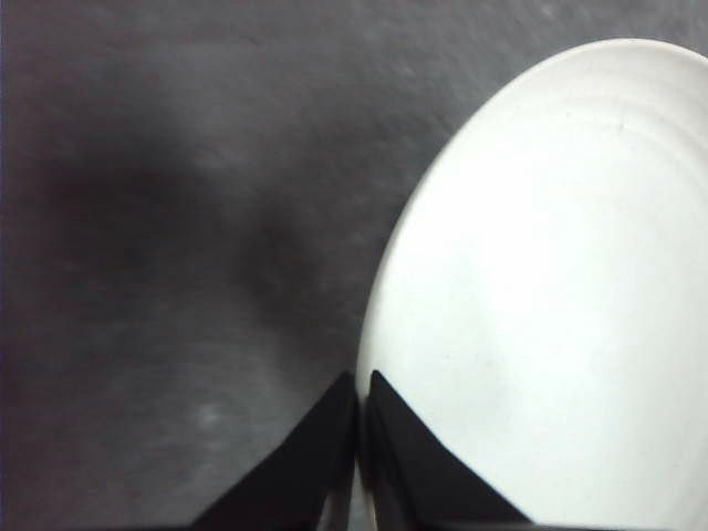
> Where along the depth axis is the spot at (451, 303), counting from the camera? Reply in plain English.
Measured from the camera, the spot at (451, 303) is 13.5 cm away.
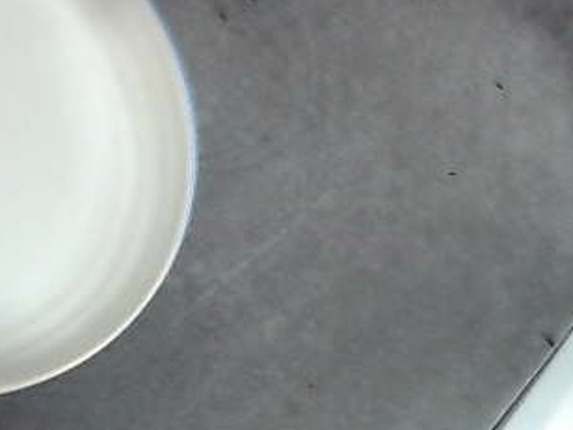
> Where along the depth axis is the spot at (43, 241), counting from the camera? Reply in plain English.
Measured from the camera, the spot at (43, 241) is 33.0 cm away.
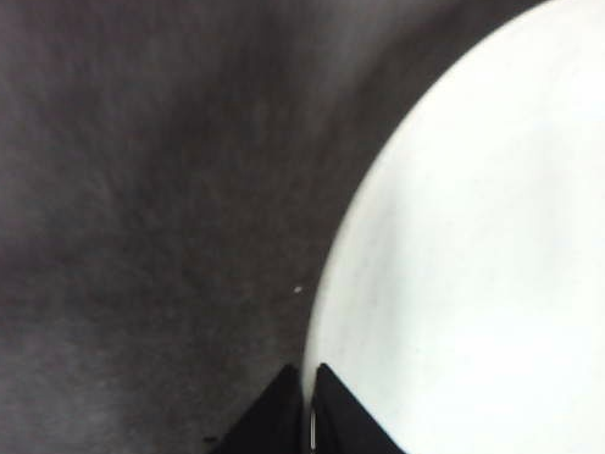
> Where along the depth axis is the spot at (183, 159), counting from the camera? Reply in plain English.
Measured from the camera, the spot at (183, 159) is 15.2 cm away.
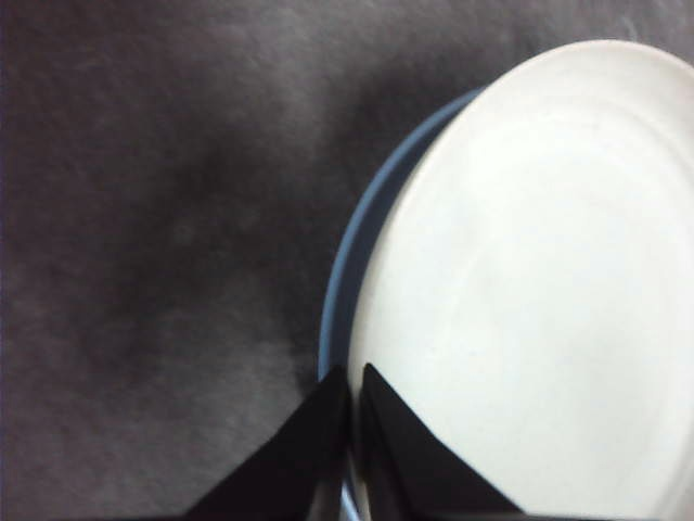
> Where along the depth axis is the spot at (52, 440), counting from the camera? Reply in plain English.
Measured from the camera, the spot at (52, 440) is 14.0 cm away.
